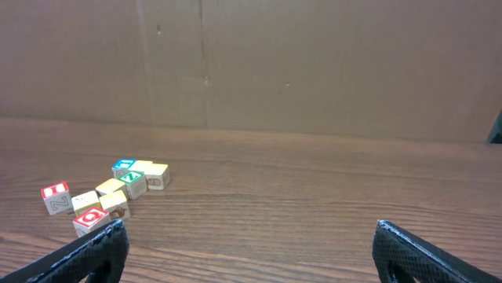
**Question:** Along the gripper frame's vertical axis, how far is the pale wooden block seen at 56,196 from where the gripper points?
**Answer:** 149 millimetres down

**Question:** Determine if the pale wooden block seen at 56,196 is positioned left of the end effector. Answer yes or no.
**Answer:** yes

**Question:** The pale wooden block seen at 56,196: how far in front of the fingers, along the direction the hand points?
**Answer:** 218 millimetres

